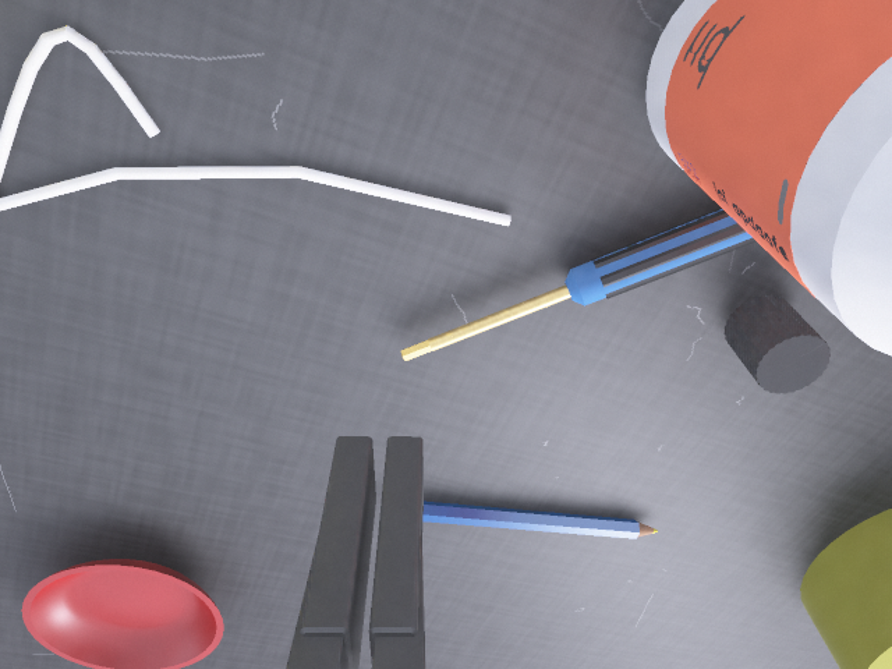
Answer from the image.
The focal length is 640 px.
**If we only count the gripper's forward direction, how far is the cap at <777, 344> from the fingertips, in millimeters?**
Looking down the gripper's axis, the fingertips are behind the cap at <777, 344> by 74 millimeters.

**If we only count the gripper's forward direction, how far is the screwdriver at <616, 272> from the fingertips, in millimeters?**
Looking down the gripper's axis, the fingertips are behind the screwdriver at <616, 272> by 83 millimeters.

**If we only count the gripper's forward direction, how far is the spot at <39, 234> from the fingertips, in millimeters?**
Looking down the gripper's axis, the fingertips are behind the spot at <39, 234> by 84 millimeters.

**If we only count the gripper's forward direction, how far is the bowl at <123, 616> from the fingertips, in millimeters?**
Looking down the gripper's axis, the fingertips are behind the bowl at <123, 616> by 79 millimeters.

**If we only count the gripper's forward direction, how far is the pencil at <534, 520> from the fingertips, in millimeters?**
Looking down the gripper's axis, the fingertips are behind the pencil at <534, 520> by 88 millimeters.

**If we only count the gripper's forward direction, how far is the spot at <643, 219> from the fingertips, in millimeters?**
Looking down the gripper's axis, the fingertips are behind the spot at <643, 219> by 96 millimeters.

